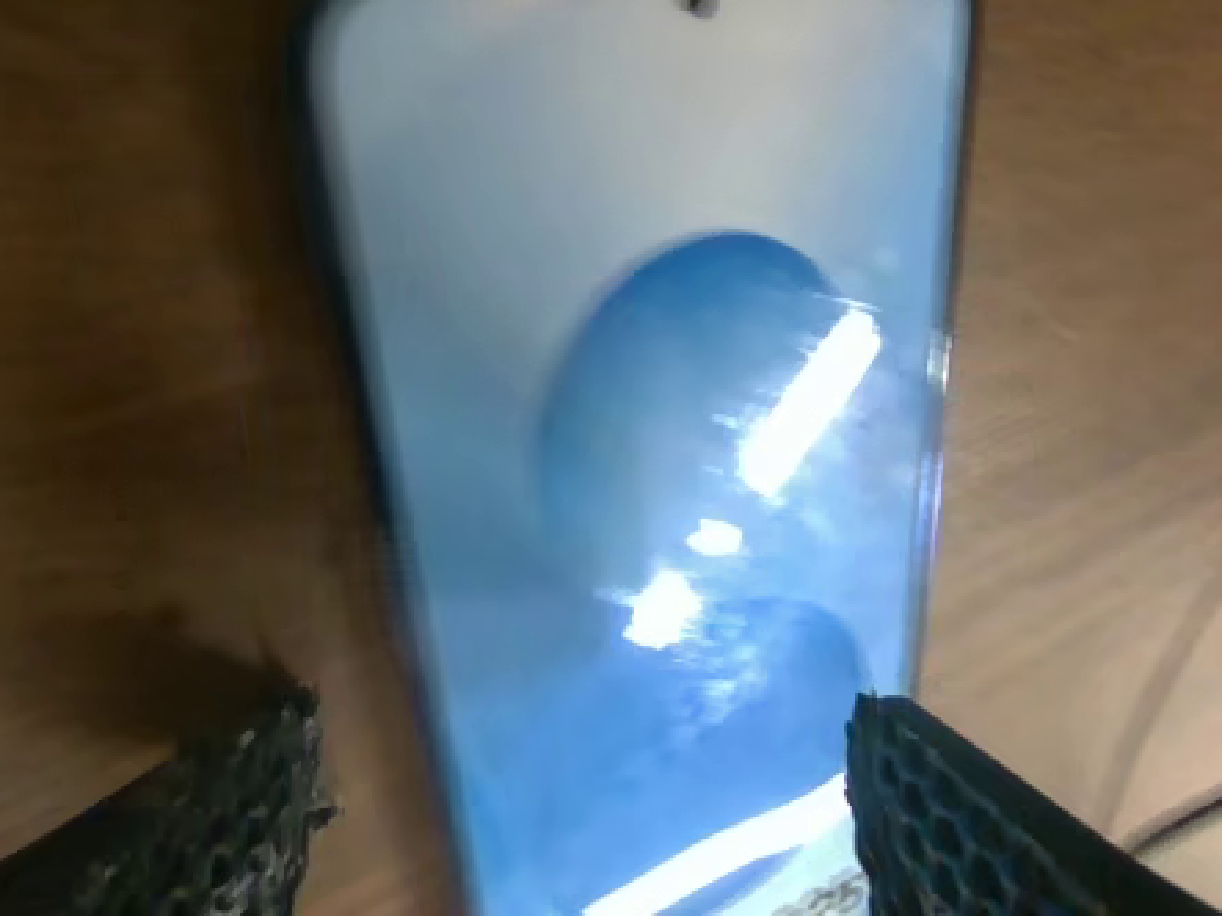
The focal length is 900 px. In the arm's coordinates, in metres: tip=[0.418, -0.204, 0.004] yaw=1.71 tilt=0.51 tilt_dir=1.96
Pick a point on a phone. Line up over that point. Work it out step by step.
Phone: pixel (635, 128)
Spot straight below the gripper: (518, 658)
Error right in the image ≈ 0.013 m
Error up in the image ≈ 0.062 m
Image right, in the arm's axes = (cos(yaw), sin(yaw)) = (cos(1.71), sin(1.71)) = (-0.139, 0.990)
Image up, in the arm's axes = (-sin(yaw), cos(yaw)) = (-0.990, -0.139)
Move = error right · image right + error up · image up = 0.013 · (-0.139, 0.990) + 0.062 · (-0.990, -0.139) = (-0.063, 0.004) m
Target = tip + move = (0.418, -0.204) + (-0.063, 0.004) = (0.355, -0.200) m
Distance to move = √((-0.063)² + 0.004²) = 0.063 m
Lined up already (within 0.02 m)? 0.063 ≥ 0.02, so no
